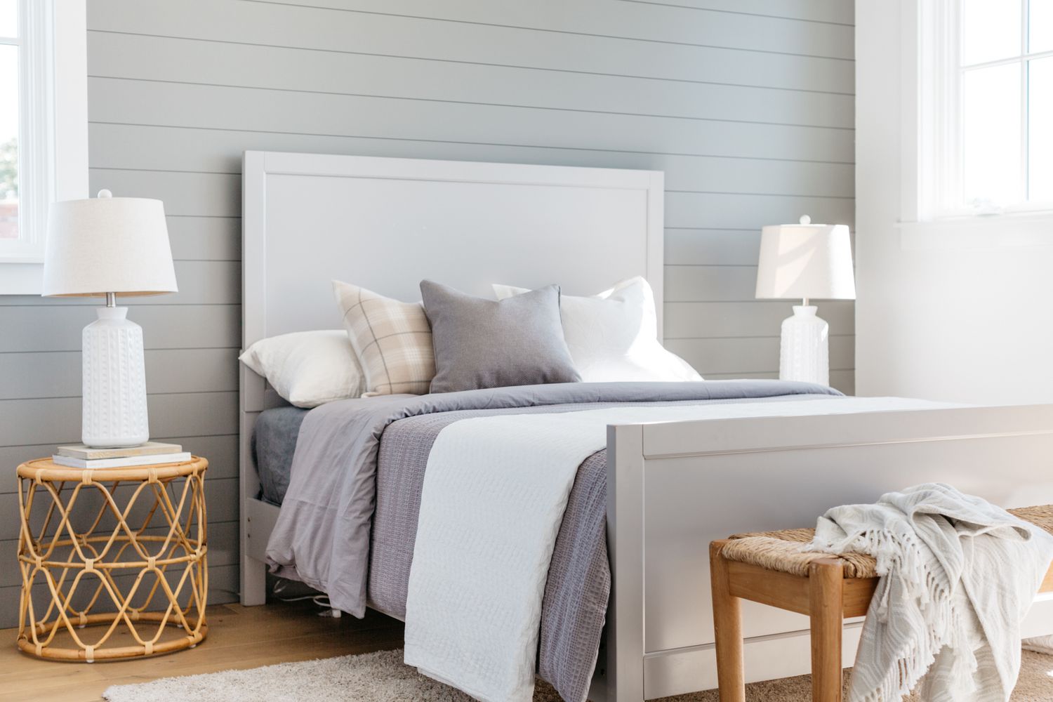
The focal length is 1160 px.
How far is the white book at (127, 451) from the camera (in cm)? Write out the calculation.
Edges: (55, 453), (182, 448)
Real size ≈ 32.3 cm
Size in the image = √((182 - 55)² + (453 - 448)²) = 127 px
Depth = focal length · real size / size in the image = 1160 · 32.3 / 127 = 295.0 cm
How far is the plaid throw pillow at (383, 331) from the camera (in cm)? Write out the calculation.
Edges: (354, 284), (387, 395)
Real size ≈ 31.8 cm
Size in the image = √((387 - 354)² + (395 - 284)²) = 116 px
Depth = focal length · real size / size in the image = 1160 · 31.8 / 116 = 318.0 cm
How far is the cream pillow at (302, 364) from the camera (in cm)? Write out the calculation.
Edges: (240, 361), (357, 361)
Real size ≈ 32.5 cm
Size in the image = 357 - 240 = 117 px
Depth = focal length · real size / size in the image = 1160 · 32.5 / 117 = 322.2 cm
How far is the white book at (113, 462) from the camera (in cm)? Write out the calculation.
Edges: (53, 462), (191, 459)
Real size ≈ 34.8 cm
Size in the image = √((191 - 53)² + (462 - 459)²) = 138 px
Depth = focal length · real size / size in the image = 1160 · 34.8 / 138 = 292.5 cm
